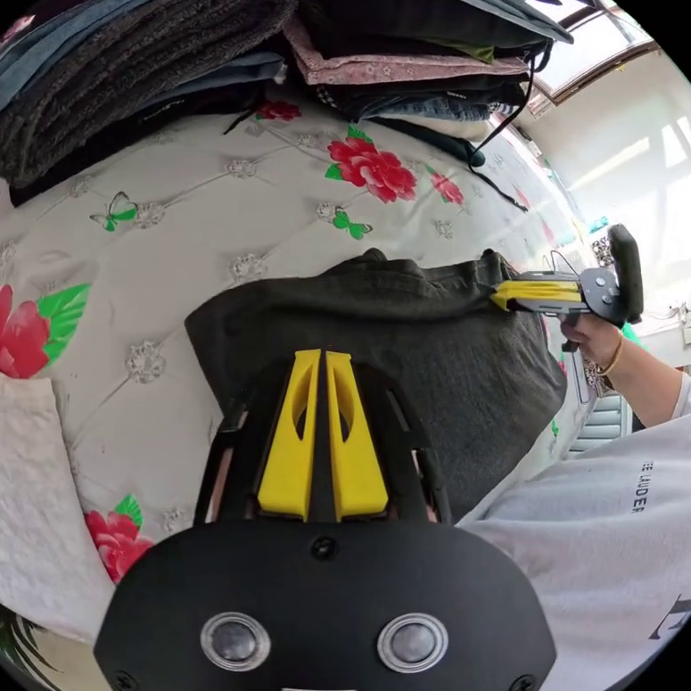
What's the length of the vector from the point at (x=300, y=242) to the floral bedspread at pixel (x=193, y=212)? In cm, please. About 12.1cm.
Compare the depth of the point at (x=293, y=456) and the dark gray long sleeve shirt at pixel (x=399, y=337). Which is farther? The dark gray long sleeve shirt at pixel (x=399, y=337).
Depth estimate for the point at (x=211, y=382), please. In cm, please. About 19.1cm.
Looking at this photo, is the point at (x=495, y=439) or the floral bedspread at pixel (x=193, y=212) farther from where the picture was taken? The point at (x=495, y=439).
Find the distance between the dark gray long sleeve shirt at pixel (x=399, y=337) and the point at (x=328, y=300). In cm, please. About 9.1cm.
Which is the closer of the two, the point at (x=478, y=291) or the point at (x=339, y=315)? The point at (x=339, y=315).
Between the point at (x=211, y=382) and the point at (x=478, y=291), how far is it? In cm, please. About 38.8cm.
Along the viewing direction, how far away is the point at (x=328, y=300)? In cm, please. About 24.3cm.
